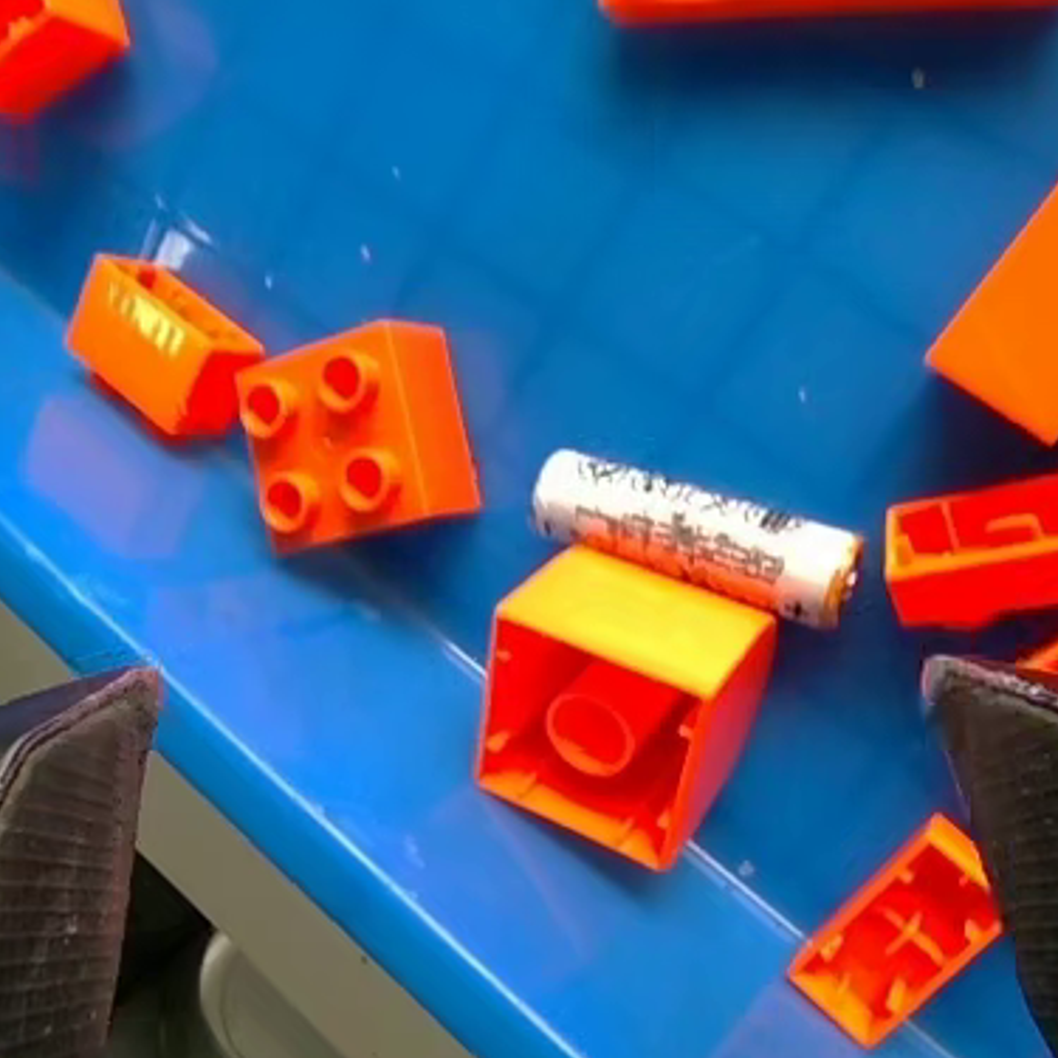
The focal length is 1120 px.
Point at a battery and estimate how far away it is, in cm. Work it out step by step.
Position in the image: (760, 557)
Edges: (537, 481), (853, 586)
Size in pixels = √((853 - 537)² + (586 - 481)²) = 333 px
True size ≈ 4.9 cm
Depth = focal length × true size / size in pixels = 1120 × 4.9 / 333 = 16.5 cm
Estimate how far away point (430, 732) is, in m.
0.170
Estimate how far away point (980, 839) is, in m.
0.096
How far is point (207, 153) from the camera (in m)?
0.203
